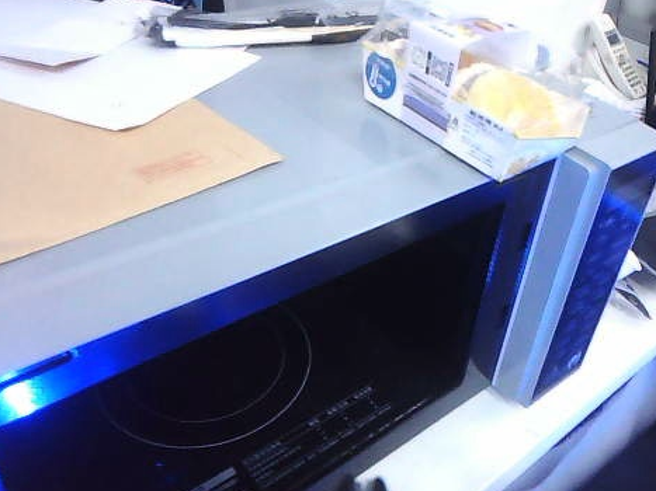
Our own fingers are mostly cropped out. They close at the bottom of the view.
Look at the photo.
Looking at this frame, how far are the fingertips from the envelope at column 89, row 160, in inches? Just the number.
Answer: 11.2
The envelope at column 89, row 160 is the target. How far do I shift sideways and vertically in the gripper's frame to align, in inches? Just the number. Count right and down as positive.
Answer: [-6.3, 1.8]
